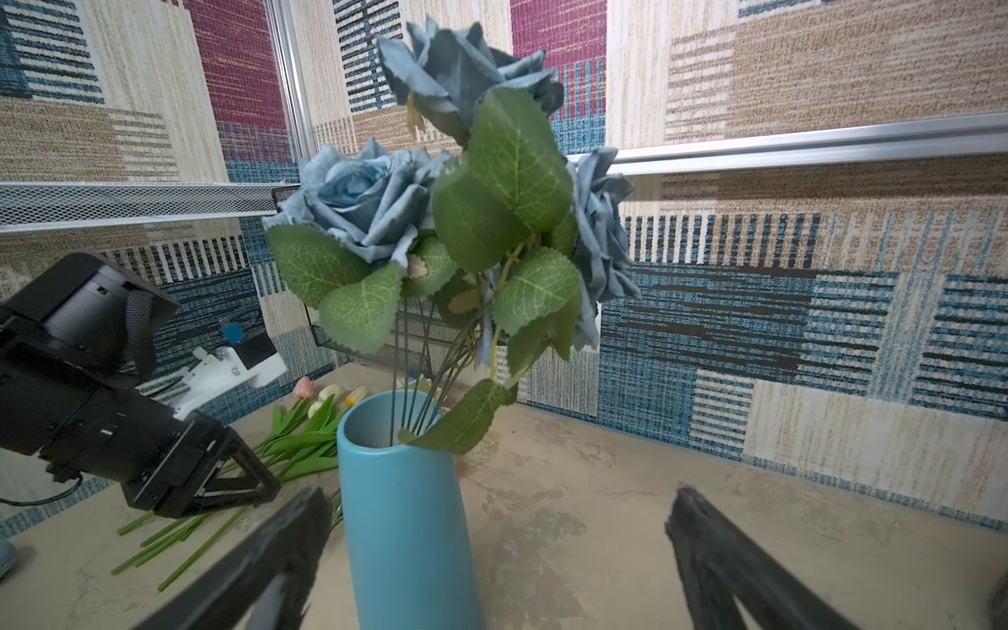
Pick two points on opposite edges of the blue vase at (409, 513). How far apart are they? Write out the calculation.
Actual size ≈ 7.9 cm
Opposite edges: (344, 524), (462, 505)
Apparent size = sqrt((462 - 344)^2 + (524 - 505)^2) = 120 px
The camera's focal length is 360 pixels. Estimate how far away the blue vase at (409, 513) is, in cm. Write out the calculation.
Depth = focal length * actual size / apparent size = 360 * 7.9 / 120 = 23.7 cm
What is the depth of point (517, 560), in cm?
37.6
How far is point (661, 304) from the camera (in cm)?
52.0
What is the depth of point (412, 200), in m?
0.159
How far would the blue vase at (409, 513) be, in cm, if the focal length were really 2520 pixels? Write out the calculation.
Depth = focal length * actual size / apparent size = 2520 * 7.9 / 120 = 165.9 cm
